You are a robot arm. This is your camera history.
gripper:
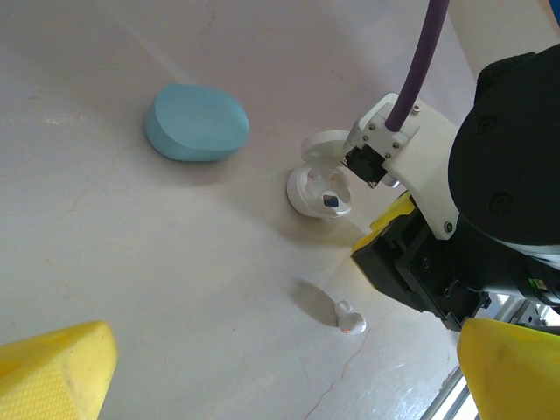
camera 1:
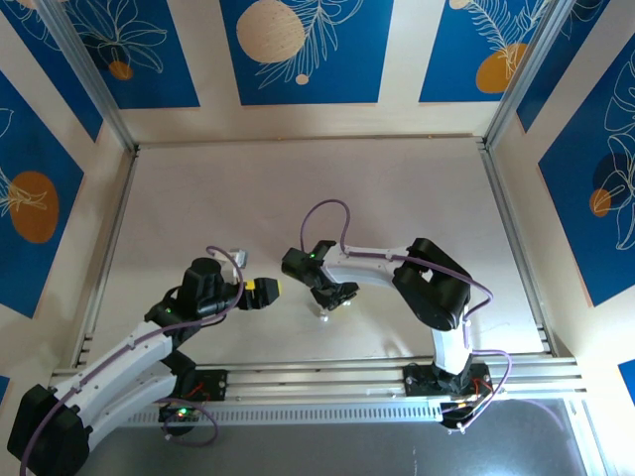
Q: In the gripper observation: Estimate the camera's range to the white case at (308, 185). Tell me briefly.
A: 243 millimeters, roughly.
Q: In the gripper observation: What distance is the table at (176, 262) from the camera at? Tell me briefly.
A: About 186 millimeters.
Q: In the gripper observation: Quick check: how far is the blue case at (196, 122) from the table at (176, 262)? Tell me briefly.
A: About 77 millimeters.
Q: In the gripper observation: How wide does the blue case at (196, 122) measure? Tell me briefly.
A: Roughly 43 millimeters.
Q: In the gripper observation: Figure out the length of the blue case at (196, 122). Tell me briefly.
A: About 61 millimeters.
